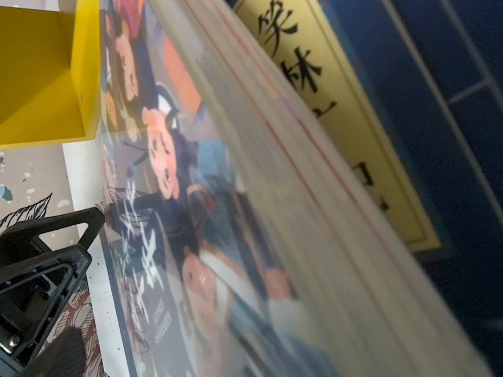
Q1. If the image were flipped top to bottom before planning, on which side, right or left, would the book near (368, 352) appear?
A1. right

Q2. Using a camera frame where z increases straight out from the lens, is the z value of the yellow label near (278, 9) smaller than that of the book near (368, 352)?
A2. no

